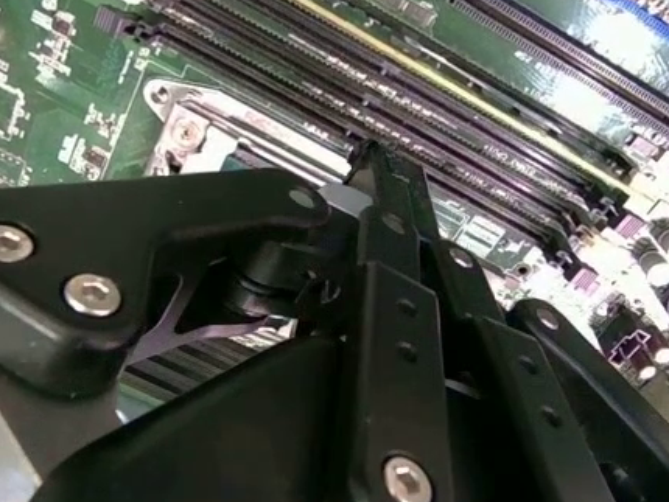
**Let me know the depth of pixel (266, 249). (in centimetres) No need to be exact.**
It's about 11 cm away.

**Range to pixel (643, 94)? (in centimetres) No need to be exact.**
About 16 cm from the camera.

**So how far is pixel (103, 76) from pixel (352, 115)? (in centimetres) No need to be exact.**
Approximately 8 cm.

